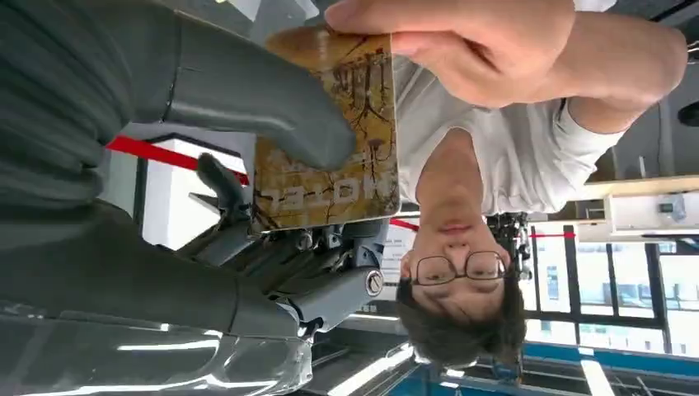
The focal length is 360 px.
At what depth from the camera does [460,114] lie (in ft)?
1.908

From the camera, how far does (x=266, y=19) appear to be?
147.7 cm

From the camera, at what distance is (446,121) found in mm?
590

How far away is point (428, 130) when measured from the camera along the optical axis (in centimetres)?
59.8

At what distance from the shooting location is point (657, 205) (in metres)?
2.106
